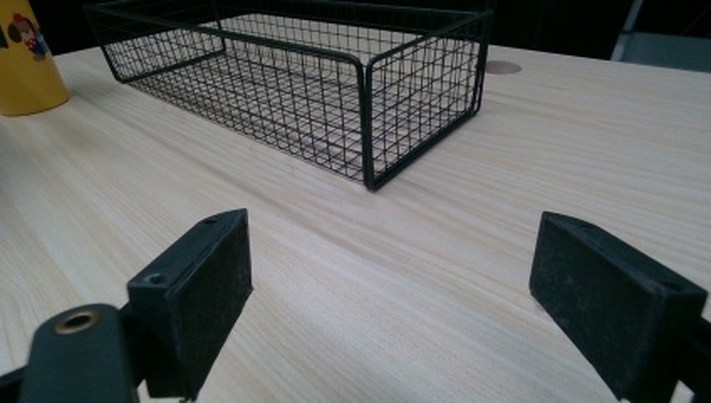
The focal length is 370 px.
[request] how far the cup at <24, 57> from the surface at <656, 83>
A rough figure will do.
[reply] 0.59 meters
[request] Is the surface at <557, 303> farther from the camera than the surface at <140, 101>, or is it the other way around?
[reply] The surface at <140, 101>
[request] Where along the depth axis is the cup at <24, 57>, counting from the camera? A rough figure will do.
[reply] 0.34 meters
